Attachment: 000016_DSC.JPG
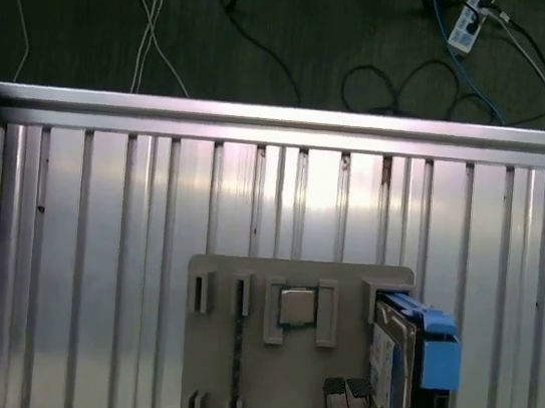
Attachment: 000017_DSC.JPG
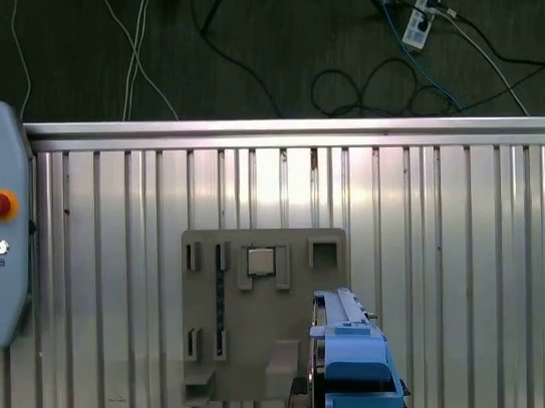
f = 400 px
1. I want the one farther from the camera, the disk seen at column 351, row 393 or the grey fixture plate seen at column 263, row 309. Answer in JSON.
{"value": "grey fixture plate"}
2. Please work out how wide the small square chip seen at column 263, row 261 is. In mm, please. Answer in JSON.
{"value_mm": 32}
